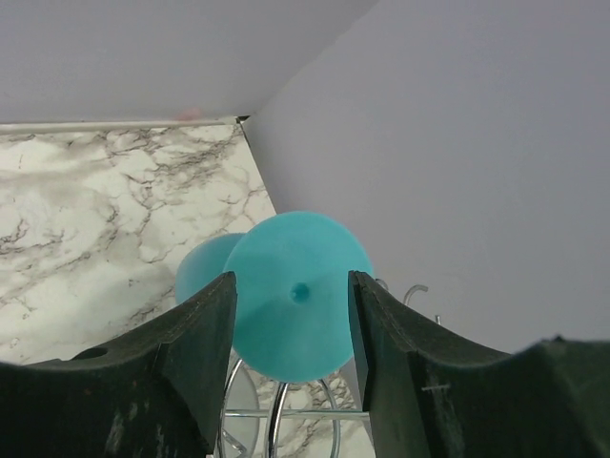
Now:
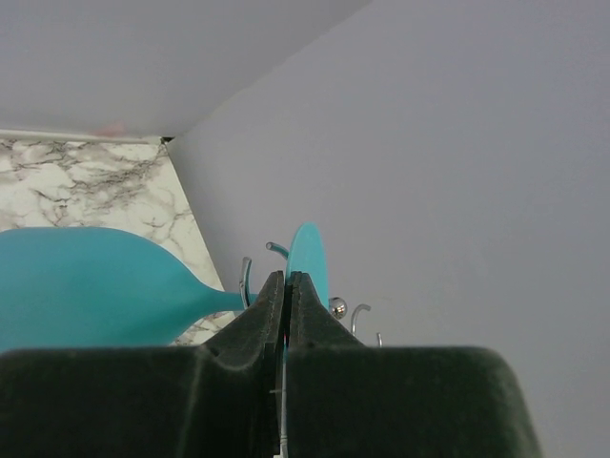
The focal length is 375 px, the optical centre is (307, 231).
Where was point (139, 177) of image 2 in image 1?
[215, 157]
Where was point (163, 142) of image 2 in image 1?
[238, 121]
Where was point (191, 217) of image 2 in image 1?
[264, 193]
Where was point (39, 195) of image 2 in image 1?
[129, 178]
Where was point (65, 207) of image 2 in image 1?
[150, 188]
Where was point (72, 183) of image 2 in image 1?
[156, 166]
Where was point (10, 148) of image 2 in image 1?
[104, 138]
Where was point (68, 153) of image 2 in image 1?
[152, 139]
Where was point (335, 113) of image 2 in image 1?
[404, 78]
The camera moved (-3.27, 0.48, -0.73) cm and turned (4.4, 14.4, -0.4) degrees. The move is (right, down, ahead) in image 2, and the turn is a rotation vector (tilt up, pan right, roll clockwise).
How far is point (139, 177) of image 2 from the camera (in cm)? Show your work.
Same point in image 1: (215, 157)
Lens distortion: small
With the camera's turn undone = (215, 157) rotated by (-4.4, -14.4, 0.4) degrees = (109, 180)
Parallax in x = 109 - 139 = -30 px
Pixels from centre = 109 - 307 = -198 px
Depth = (focal length * move right - pixels from centre * move ahead) / parallax = (375 * (-3.27) - (-198) * (-0.73)) / (-30) = (-1226.25 - 144.54) / (-30) = -1370.79 / (-30) = 45.7 cm
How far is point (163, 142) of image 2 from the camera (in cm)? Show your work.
Same point in image 1: (238, 121)
Lens distortion: small
With the camera's turn undone = (238, 121) rotated by (-4.4, -14.4, 0.4) degrees = (137, 143)
Parallax in x = 137 - 163 = -26 px
Pixels from centre = 137 - 307 = -170 px
Depth = (focal length * move right - pixels from centre * move ahead) / parallax = (375 * (-3.27) - (-170) * (-0.73)) / (-26) = (-1226.25 - 124.1) / (-26) = -1350.35 / (-26) = 51.9 cm
